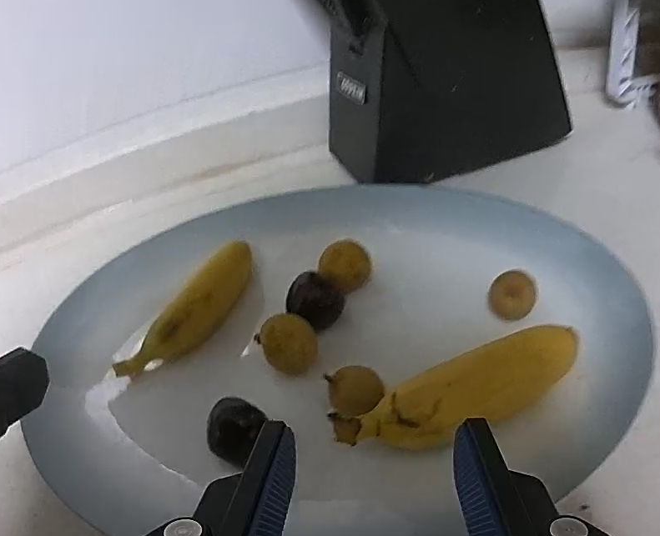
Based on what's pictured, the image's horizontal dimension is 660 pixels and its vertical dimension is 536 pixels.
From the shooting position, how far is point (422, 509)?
0.171m

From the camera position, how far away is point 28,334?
29.8 centimetres

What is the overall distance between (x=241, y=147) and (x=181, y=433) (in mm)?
246

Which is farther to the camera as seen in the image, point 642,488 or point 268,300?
point 268,300

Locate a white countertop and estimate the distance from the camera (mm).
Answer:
[658, 192], 304 mm

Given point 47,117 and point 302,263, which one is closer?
point 302,263

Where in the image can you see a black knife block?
(441, 17)

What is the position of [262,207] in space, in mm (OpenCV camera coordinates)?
(-41, -37, 310)

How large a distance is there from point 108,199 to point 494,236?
298mm

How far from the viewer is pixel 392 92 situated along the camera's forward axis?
0.290m

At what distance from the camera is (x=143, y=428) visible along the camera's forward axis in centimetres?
22.2

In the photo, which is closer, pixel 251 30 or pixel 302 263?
pixel 302 263

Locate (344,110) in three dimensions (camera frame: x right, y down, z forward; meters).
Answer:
(0.009, -0.107, 0.340)

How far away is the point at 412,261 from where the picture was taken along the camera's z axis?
27.8 centimetres

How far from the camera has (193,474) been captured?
0.200 meters

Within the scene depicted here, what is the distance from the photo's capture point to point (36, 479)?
21.1 cm

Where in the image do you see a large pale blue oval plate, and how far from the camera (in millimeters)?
(608, 259), 226 millimeters

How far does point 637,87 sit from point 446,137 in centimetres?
22.6

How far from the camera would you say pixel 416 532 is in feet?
0.525

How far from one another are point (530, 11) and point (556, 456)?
264 mm
